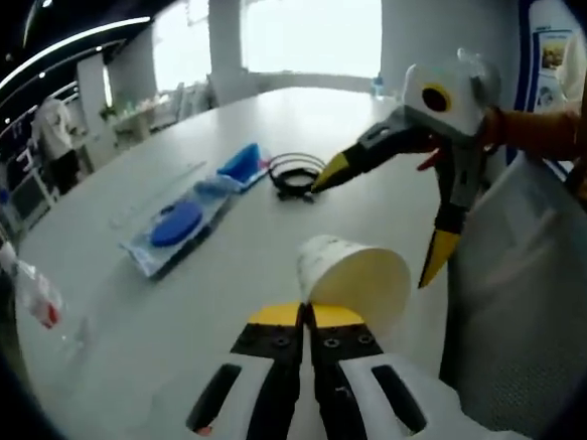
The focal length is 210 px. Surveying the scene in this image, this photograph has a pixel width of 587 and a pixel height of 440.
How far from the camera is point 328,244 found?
143 millimetres

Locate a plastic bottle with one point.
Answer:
(34,300)

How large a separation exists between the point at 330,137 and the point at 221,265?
505mm

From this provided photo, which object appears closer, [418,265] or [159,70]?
[418,265]

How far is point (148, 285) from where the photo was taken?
23.6 cm

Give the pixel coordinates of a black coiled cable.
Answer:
(297, 173)

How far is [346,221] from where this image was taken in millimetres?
322

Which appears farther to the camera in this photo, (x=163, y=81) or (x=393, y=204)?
(x=163, y=81)

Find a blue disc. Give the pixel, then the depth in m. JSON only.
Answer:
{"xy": [176, 223], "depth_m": 0.315}

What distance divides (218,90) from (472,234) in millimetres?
1533

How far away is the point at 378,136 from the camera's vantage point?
7.19 inches

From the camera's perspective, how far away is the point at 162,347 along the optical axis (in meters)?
0.174

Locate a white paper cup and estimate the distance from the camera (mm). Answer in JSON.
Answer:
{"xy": [353, 278], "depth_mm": 110}

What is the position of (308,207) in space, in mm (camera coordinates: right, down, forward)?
(25, -20, 351)

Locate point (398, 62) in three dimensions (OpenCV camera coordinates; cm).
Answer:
(98.9, -150.2, 145.1)

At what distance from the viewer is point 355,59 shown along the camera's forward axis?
5.436 ft

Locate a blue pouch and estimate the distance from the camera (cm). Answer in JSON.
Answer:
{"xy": [242, 163], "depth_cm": 42.5}

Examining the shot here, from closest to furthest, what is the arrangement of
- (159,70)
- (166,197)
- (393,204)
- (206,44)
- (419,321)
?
(419,321) → (393,204) → (166,197) → (206,44) → (159,70)

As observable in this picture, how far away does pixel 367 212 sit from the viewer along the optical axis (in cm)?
33.4

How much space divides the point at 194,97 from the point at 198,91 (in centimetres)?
11.1

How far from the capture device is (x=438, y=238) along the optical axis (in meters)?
0.136

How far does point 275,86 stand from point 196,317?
2.634m
